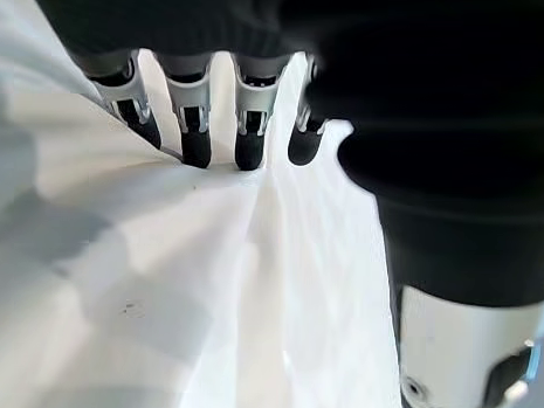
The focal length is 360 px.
<question>Depth to pixel (39, 255), please. No need to be exact.</question>
<answer>9 cm.</answer>
<question>Estimate the distance between the camera and pixel (60, 181). No need to be exact.</question>
<answer>10 cm.</answer>
<question>Find the depth of pixel (226, 33). No need to be exact.</question>
<answer>7 cm.</answer>
<question>Please report the distance between the lens and pixel (144, 322). No need to be exact.</question>
<answer>11 cm.</answer>
<question>Roughly how far is pixel (144, 322) from pixel (60, 181) in the actual scene? No need to be exact.</question>
<answer>5 cm.</answer>
<question>If you stretched a string from pixel (277, 45) straight to pixel (39, 255), how long would it be? No need to be exact.</question>
<answer>8 cm.</answer>
<question>I want to know how far pixel (142, 103) is from the camera. No need to be exact.</question>
<answer>13 cm.</answer>
